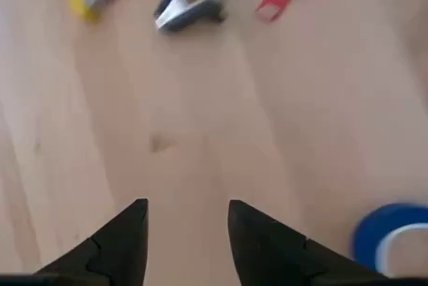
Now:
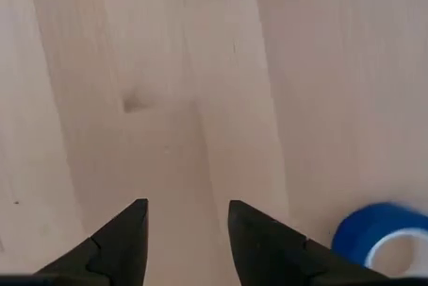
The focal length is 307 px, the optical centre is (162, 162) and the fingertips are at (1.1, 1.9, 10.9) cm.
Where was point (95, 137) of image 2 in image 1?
[132, 175]
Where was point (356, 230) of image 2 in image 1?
[369, 230]
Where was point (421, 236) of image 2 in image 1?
out of view
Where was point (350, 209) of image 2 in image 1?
[363, 212]
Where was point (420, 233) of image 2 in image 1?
out of view
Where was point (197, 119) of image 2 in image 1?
[209, 150]
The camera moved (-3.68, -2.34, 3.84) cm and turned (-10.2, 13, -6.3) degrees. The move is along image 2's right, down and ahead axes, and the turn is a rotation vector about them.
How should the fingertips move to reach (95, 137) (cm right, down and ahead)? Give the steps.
Match in image 1: (132, 175)
Lens distortion: small
Without the rotation = (132, 175) rotated by (10.2, -13, 6.3) degrees = (60, 112)
Parallax in x = 60 - 95 = -35 px
Pixels from centre = 60 - 162 = -102 px
Depth = (focal length * move right - pixels from centre * move ahead) / parallax = (307 * (-3.68) - (-102) * 3.84) / (-35) = (-1129.76 - (-391.68)) / (-35) = -738.08 / (-35) = 21.1 cm
Right of the camera = (x - centre x) * depth / focal length = (95 - 162) * 21.1 / 307 = -4.6 cm
Down from the camera = (y - centre y) * depth / focal length = (137 - 162) * 21.1 / 307 = -1.7 cm
From the fingertips = (right, down, depth) - fingertips = (-4.6, -1.7, 21.1) - (1.1, 1.9, 10.9) = (-5.7, -3.6, 10.2) cm
Between the fingers? no
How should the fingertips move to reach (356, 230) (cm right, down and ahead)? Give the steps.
Match in image 1: (369, 230)
Lens distortion: small
Without the rotation = (369, 230) rotated by (10.2, -13, 6.3) degrees = (272, 186)
Parallax in x = 272 - 356 = -84 px
Pixels from centre = 272 - 162 = 110 px
Depth = (focal length * move right - pixels from centre * move ahead) / parallax = (307 * (-3.68) - 110 * 3.84) / (-84) = (-1129.76 - 422.4) / (-84) = -1552.16 / (-84) = 18.5 cm
Right of the camera = (x - centre x) * depth / focal length = (356 - 162) * 18.5 / 307 = 11.7 cm
Down from the camera = (y - centre y) * depth / focal length = (230 - 162) * 18.5 / 307 = 4.1 cm
From the fingertips = (right, down, depth) - fingertips = (11.7, 4.1, 18.5) - (1.1, 1.9, 10.9) = (10.6, 2.2, 7.6) cm
Between the fingers? no
